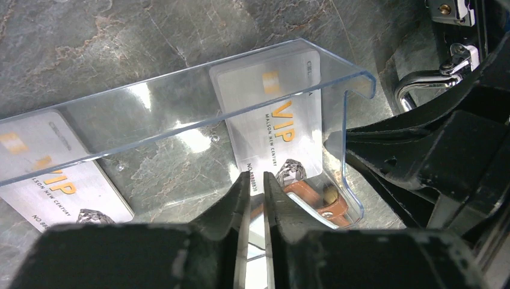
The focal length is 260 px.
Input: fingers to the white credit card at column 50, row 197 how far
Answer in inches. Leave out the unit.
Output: 4.9
